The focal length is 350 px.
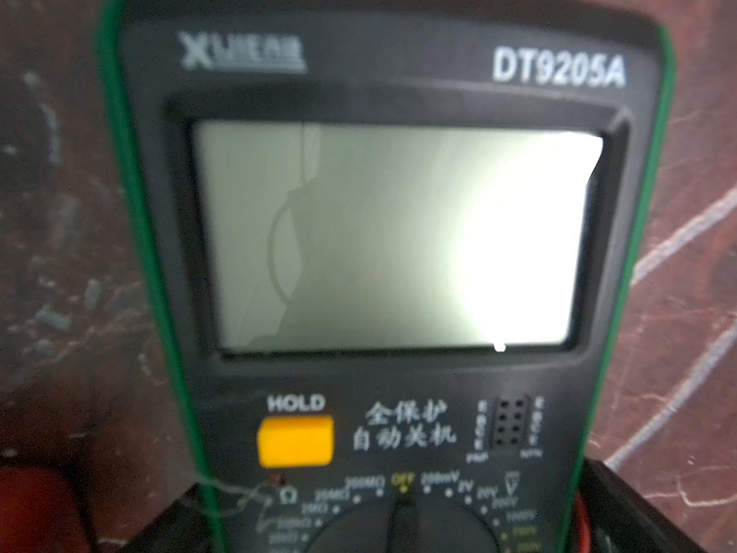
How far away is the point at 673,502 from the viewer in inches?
4.48

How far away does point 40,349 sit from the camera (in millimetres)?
95

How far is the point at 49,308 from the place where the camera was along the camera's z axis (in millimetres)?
91

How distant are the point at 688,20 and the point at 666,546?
9.9 centimetres

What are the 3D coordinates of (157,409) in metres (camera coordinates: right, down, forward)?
(-0.056, 0.034, 0.101)

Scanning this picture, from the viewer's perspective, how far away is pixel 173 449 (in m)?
0.106

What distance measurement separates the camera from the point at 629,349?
0.306 feet

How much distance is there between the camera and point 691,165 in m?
0.076

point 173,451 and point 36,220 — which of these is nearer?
point 36,220

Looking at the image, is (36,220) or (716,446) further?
(716,446)

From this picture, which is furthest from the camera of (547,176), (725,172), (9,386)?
(9,386)

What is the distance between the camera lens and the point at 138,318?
0.301ft

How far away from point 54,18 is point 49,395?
82 millimetres

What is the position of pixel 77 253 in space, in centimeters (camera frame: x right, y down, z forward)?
(-6.5, -0.5, 8.7)

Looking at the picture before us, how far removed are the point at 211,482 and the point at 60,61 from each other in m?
0.080

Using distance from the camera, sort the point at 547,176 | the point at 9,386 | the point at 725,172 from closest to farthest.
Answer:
the point at 547,176 → the point at 725,172 → the point at 9,386

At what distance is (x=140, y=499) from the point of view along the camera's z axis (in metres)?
0.112

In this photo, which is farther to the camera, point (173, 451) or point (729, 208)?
point (173, 451)

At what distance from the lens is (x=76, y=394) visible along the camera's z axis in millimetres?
100

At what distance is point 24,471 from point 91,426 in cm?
1.7

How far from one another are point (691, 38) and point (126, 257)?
5.28 inches

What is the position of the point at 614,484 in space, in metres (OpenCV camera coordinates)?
(0.057, 0.045, 0.074)
